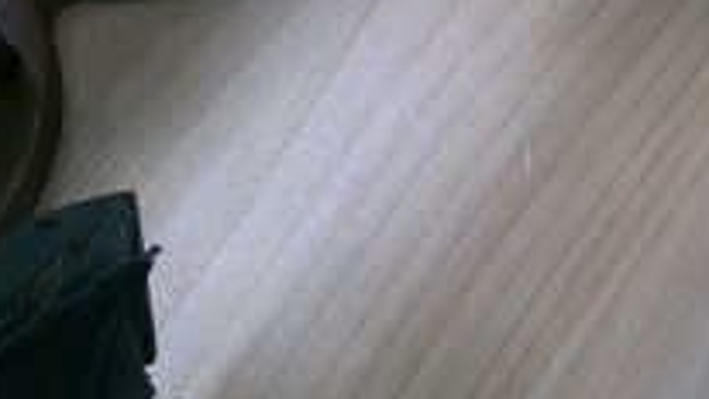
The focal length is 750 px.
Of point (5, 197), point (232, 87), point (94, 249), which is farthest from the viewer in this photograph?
point (232, 87)

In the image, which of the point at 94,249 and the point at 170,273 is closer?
the point at 94,249

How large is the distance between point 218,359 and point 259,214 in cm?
2.8

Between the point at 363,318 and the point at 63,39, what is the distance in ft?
0.273

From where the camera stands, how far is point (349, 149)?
152 millimetres

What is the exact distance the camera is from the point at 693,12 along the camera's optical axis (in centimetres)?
16.8

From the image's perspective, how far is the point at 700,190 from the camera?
152mm

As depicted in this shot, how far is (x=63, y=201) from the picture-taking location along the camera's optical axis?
0.146 meters

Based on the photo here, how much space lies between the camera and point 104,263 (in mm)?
84

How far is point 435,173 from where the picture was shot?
0.496ft

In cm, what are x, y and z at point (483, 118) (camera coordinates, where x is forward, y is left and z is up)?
(15.6, -2.7, 1.7)

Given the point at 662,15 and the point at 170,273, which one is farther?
the point at 662,15

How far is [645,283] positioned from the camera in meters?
0.144

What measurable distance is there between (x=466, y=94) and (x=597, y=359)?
0.061 metres

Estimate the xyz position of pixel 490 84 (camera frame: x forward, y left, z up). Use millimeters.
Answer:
(159, -29, 25)

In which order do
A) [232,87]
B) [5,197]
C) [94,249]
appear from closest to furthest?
[94,249] → [5,197] → [232,87]

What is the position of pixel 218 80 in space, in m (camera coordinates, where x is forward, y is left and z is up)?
(0.157, 0.027, 0.024)

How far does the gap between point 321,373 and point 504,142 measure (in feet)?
0.196

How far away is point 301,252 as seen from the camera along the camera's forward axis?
144 mm

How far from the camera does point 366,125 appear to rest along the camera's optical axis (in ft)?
0.507

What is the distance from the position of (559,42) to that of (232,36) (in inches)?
2.79

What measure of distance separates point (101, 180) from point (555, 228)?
89 millimetres

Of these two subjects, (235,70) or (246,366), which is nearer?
(246,366)
